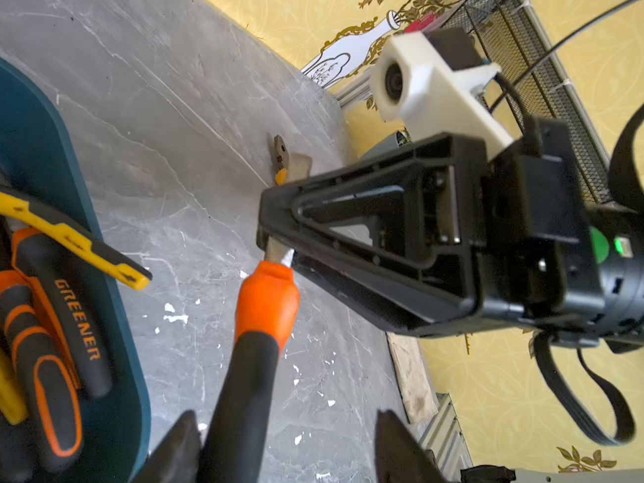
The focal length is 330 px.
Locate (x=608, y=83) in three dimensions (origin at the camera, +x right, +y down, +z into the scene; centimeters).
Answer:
(51.5, -27.0, 66.7)

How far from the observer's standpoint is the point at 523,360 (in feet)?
2.382

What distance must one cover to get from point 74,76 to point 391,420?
0.339m

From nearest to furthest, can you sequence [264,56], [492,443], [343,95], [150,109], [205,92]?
[150,109]
[205,92]
[264,56]
[492,443]
[343,95]

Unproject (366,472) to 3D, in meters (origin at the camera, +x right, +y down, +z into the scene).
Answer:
(0.054, 0.275, 0.434)

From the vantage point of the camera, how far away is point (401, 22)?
2.450 feet

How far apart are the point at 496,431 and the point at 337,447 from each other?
1.658ft

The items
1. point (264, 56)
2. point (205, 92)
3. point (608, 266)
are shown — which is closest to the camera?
point (608, 266)

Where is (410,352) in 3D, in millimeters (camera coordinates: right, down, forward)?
(166, 198, 664)

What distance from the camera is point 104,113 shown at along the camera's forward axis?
10.87 inches

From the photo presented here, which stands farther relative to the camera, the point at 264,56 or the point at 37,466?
the point at 264,56

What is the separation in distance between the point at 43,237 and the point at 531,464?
2.933 feet

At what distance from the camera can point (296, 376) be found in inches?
14.94

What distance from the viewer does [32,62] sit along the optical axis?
9.29 inches

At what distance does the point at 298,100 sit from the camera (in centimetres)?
64.4

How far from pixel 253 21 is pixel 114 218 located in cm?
49.1

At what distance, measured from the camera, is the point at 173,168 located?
32.3cm

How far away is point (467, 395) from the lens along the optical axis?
30.23 inches

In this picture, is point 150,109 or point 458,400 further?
point 458,400

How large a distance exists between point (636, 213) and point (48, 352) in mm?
274

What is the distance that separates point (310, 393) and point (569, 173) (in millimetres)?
336

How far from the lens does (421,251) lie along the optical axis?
144 millimetres
